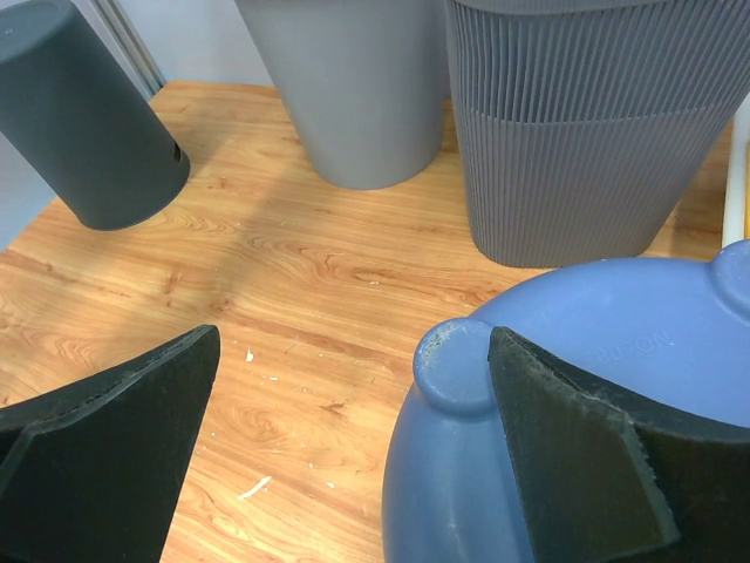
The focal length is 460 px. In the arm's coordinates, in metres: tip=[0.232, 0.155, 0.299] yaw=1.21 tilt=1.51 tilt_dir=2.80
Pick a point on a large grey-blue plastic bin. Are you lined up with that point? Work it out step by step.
Large grey-blue plastic bin: at (594, 104)
Going straight down, the gripper lands at: (426, 507)
Gap right in the image: about 0.148 m
Gap up in the image: about 0.209 m
Image right, in the arm's axes = (cos(yaw), sin(yaw)) = (cos(1.21), sin(1.21)) = (0.353, 0.936)
Image up, in the arm's axes = (-sin(yaw), cos(yaw)) = (-0.936, 0.353)
Move = gap right * image right + gap up * image up = 0.148 * (0.353, 0.936) + 0.209 * (-0.936, 0.353) = (-0.143, 0.212) m
Target = tip + move = (0.232, 0.155) + (-0.143, 0.212) = (0.089, 0.367) m
Distance to move = sqrt((-0.143)^2 + 0.212^2) = 0.256 m
Lined up (within 0.02 m)? 0.256 >= 0.02, so no
